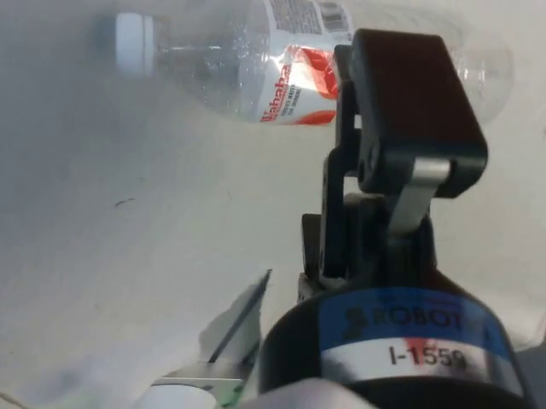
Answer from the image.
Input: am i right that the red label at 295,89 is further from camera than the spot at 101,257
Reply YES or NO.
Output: NO
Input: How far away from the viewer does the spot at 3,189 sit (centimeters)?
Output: I'd estimate 35.5cm.
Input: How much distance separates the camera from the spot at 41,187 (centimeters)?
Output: Somewhere near 36.1cm.
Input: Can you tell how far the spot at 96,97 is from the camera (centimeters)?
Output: Approximately 32.2cm.
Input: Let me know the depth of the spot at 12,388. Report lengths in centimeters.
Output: Looks like 52.1cm.
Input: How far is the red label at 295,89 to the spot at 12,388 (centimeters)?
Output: They're about 44.0cm apart.
